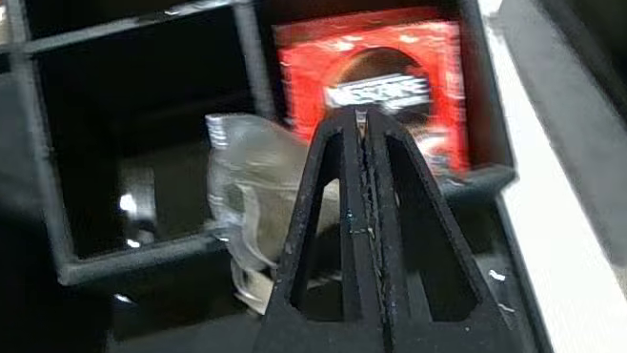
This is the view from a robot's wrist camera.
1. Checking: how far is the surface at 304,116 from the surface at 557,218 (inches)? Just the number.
4.7
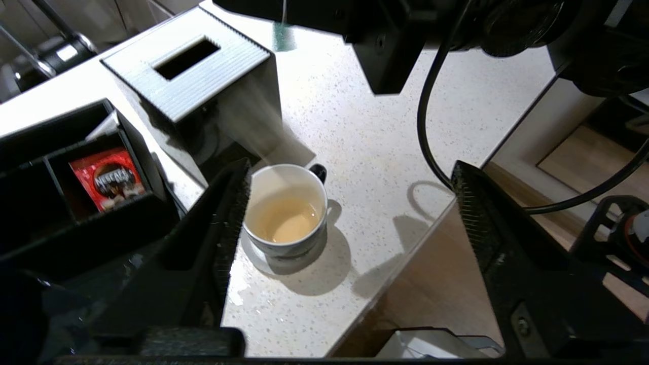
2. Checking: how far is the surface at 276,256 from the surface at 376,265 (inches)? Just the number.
4.9
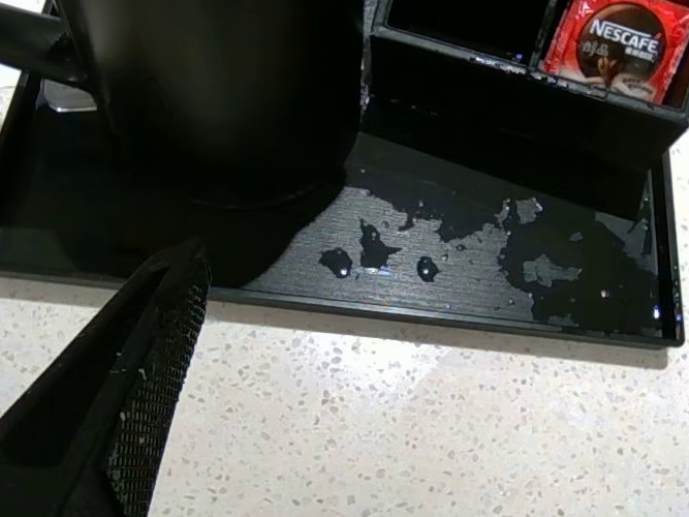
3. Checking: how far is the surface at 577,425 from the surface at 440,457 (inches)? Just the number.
2.9
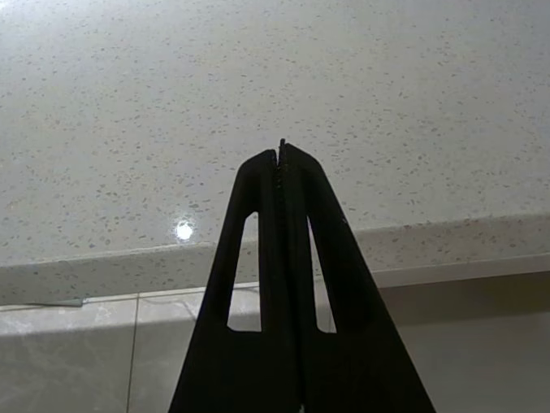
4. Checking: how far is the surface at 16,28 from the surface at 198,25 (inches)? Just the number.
7.6
